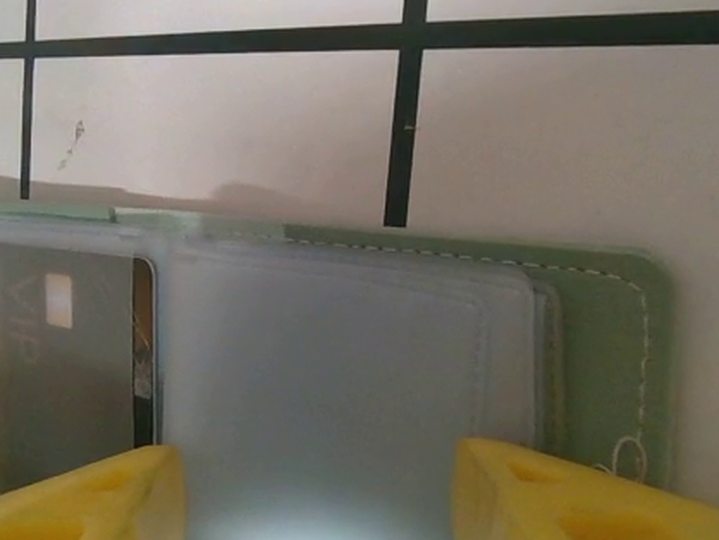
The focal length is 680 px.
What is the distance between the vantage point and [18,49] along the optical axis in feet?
0.498

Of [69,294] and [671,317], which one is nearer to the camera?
[671,317]

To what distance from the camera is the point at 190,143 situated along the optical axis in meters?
0.126

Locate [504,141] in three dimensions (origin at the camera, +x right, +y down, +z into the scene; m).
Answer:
(0.020, -0.018, 0.095)

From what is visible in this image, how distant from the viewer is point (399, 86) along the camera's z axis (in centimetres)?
10.3

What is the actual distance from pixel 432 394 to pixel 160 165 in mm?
70

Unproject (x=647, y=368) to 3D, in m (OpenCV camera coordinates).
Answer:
(0.036, 0.012, 0.088)

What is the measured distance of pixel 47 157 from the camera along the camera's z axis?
15.0 centimetres

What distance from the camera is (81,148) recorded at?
14.3cm

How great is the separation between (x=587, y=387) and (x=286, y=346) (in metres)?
0.046

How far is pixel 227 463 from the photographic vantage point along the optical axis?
120 mm

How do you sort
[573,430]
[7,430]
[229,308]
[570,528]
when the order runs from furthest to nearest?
[7,430]
[229,308]
[573,430]
[570,528]

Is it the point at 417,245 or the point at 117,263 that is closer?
the point at 417,245

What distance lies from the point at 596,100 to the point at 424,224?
0.096 feet

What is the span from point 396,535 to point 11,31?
5.51 inches

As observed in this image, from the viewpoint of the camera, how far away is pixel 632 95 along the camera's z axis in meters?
0.087

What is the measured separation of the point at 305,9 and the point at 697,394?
0.263 feet

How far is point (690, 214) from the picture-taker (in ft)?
0.278

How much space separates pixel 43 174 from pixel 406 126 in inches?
3.69

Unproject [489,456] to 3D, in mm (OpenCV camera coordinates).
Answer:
(16, 22, 85)

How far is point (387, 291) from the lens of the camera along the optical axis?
10.2 cm

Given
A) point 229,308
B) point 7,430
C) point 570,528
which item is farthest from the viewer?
point 7,430

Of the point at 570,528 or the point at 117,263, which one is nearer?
the point at 570,528
